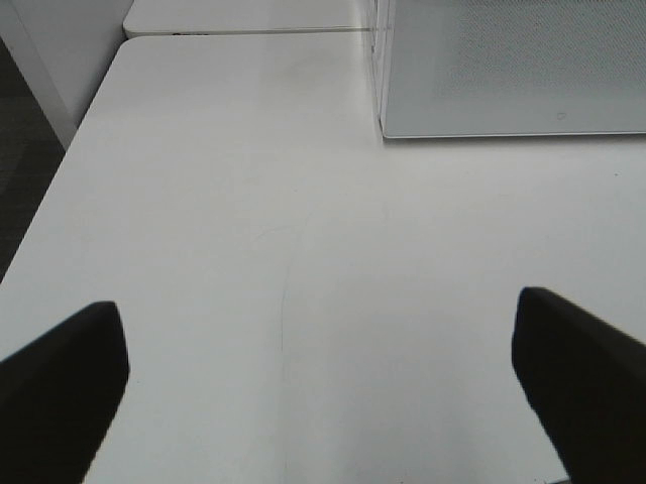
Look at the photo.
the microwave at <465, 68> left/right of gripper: Right
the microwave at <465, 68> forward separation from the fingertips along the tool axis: 38.3 cm
